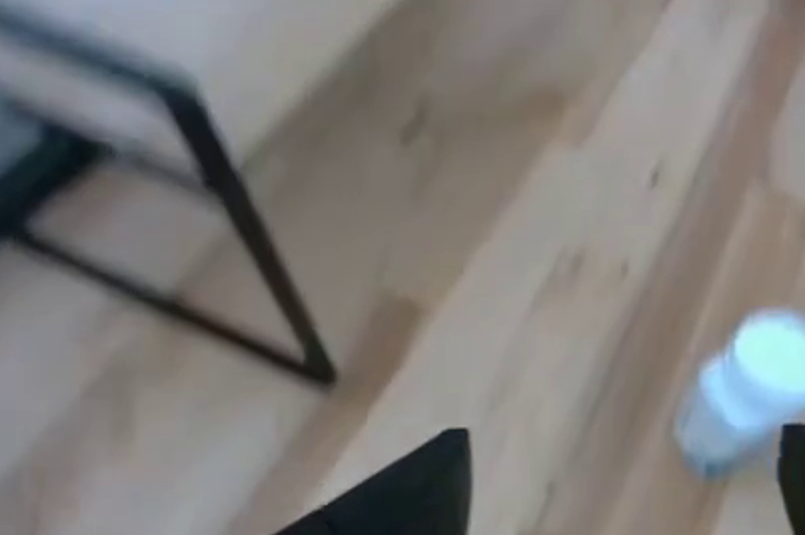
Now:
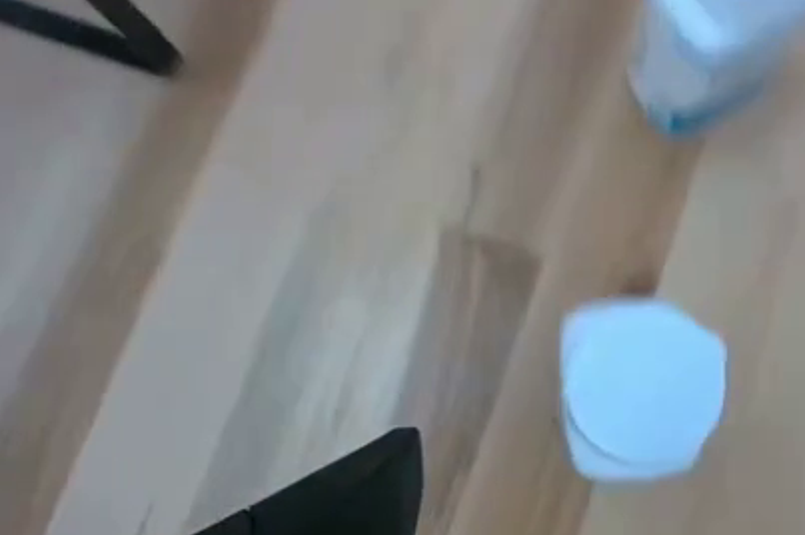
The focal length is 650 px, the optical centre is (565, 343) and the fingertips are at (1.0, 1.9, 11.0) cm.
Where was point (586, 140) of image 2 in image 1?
[638, 468]
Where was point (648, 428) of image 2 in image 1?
out of view
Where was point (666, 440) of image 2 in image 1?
out of view
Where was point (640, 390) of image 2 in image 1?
out of view
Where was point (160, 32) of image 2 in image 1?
[333, 361]
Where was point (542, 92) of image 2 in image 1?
[605, 430]
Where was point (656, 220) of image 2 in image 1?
out of view
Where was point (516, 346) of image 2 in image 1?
out of view
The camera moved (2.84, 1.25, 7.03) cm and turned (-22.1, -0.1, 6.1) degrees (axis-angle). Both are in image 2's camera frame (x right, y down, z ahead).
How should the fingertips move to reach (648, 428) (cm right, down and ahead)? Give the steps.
In image 1: out of view, so can't triangulate
Depth ≈ 15.5 cm
Right of the camera = (x - centre x) · depth / focal length = (648 - 565) · 15.5 / 650 = 2.0 cm
Down from the camera = (y - centre y) · depth / focal length = (428 - 343) · 15.5 / 650 = 2.0 cm
Offset = (right, down, depth) - fingertips = (2.0, 2.0, 15.5) - (1.0, 1.9, 11.0) = (1.0, 0.1, 4.5) cm
Between the fingers? no
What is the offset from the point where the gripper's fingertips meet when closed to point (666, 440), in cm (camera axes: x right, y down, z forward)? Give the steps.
In image 1: out of view, so can't triangulate
Depth ≈ 15.4 cm
Right of the camera = (x - centre x) · depth / focal length = (666 - 565) · 15.4 / 650 = 2.4 cm
Down from the camera = (y - centre y) · depth / focal length = (440 - 343) · 15.4 / 650 = 2.3 cm
Offset = (right, down, depth) - fingertips = (2.4, 2.3, 15.4) - (1.0, 1.9, 11.0) = (1.4, 0.4, 4.4) cm
Between the fingers? no
